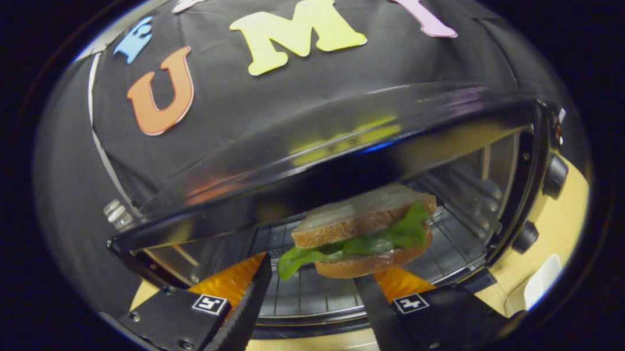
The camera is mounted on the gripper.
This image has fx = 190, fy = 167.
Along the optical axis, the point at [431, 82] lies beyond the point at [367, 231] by 0.311m.
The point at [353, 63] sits 0.404m from the camera.
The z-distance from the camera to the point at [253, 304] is 0.079m.
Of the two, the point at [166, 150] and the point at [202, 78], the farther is the point at [166, 150].
